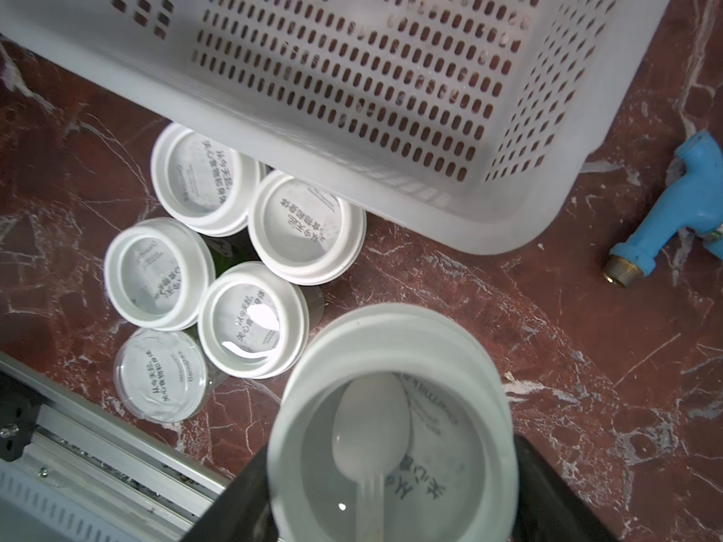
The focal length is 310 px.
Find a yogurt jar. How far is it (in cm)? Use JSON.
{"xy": [304, 226], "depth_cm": 20.2}
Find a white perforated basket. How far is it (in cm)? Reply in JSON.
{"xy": [440, 109], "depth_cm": 24.2}
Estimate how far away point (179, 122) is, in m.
0.17
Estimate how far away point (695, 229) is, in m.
0.22
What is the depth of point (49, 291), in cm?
31.2
